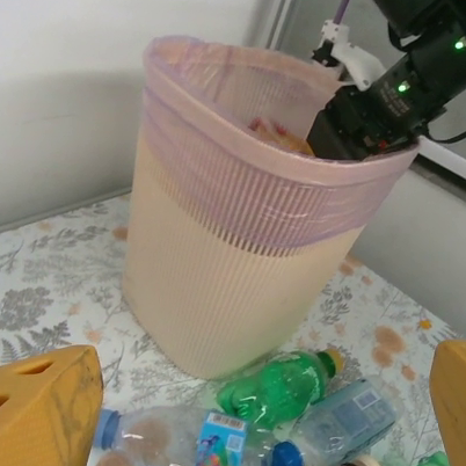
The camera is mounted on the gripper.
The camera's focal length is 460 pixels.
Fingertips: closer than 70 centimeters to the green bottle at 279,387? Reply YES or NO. YES
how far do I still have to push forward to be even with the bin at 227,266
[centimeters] 27.2 centimeters
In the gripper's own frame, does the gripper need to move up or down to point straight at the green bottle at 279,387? down
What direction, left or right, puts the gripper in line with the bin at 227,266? left
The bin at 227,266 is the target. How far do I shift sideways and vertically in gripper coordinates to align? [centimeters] 3.1 centimeters left, then 15.9 centimeters down
